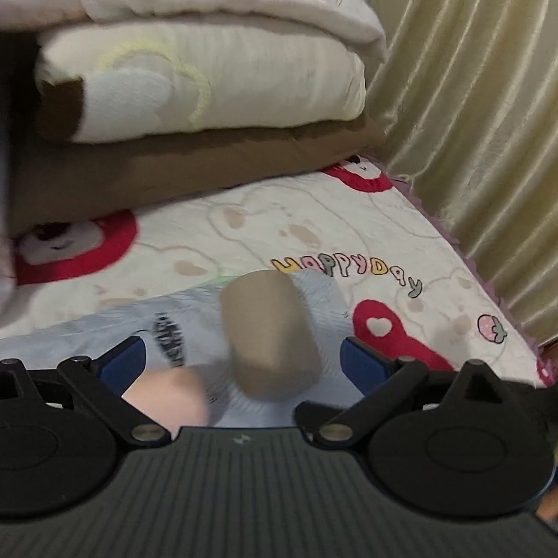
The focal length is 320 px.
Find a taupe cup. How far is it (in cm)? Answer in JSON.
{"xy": [268, 333], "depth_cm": 25.7}
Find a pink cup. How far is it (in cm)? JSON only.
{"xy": [171, 395], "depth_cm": 21.6}
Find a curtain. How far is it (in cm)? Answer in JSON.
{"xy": [494, 129], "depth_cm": 57.0}
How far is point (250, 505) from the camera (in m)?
0.042
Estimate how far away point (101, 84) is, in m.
0.250
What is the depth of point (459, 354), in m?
0.386
